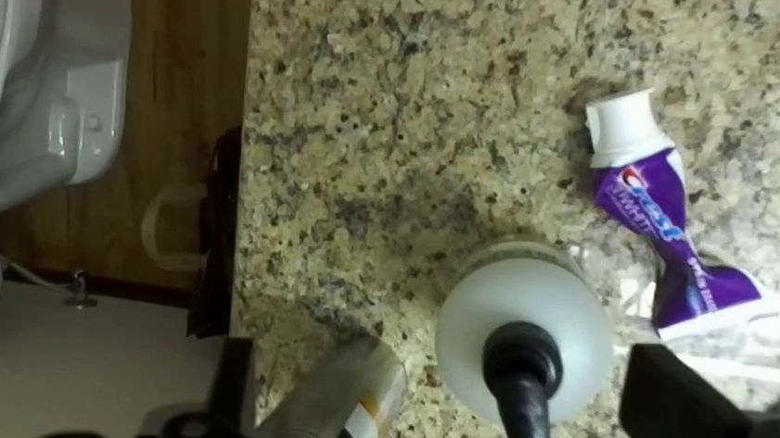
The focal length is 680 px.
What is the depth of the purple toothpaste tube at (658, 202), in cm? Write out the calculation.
Real size ≈ 12.4 cm
Endpoints: (609, 98), (718, 328)
Apparent size = √((718 − 609)² + (328 − 98)²) = 255 px
Distance = focal length × real size ÷ apparent size = 680 × 12.4 ÷ 255 = 33.1 cm
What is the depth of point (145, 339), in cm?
111.7
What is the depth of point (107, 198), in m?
1.378
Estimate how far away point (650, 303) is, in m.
0.355
